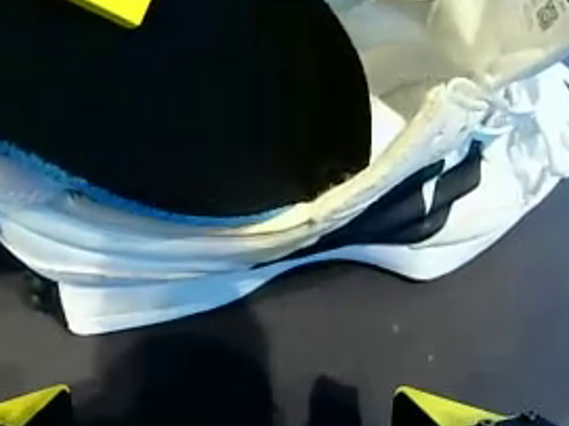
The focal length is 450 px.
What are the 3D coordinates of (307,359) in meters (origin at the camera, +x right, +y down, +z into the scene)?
(0.010, 0.061, 0.179)

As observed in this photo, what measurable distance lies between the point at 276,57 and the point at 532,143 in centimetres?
12.7

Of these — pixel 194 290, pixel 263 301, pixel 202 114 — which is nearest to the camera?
pixel 202 114

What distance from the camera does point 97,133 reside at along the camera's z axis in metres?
0.07

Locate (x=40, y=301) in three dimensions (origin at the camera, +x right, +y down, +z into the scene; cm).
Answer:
(-10.1, 3.7, 16.3)

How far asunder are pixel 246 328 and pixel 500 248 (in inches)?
5.67

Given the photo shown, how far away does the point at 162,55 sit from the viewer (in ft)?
0.27

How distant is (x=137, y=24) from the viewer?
7.7cm

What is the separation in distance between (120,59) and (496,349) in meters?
0.21

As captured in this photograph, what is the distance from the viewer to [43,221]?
101 millimetres

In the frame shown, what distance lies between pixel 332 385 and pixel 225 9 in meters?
0.15

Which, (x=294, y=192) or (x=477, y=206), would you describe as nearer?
(x=294, y=192)

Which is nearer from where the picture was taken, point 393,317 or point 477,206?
point 477,206

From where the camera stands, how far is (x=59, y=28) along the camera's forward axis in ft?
0.22

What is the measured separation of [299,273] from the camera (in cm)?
19.2

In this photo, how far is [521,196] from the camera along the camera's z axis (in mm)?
181

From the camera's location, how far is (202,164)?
8.9 centimetres

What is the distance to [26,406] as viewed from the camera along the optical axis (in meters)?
0.08

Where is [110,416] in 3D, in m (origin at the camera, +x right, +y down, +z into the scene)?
(-0.067, 0.081, 0.152)

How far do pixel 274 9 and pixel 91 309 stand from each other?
0.12m

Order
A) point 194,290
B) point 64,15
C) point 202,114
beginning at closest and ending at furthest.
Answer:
point 64,15, point 202,114, point 194,290

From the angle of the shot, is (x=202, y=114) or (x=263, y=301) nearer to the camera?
(x=202, y=114)

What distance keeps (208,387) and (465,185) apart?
0.13m
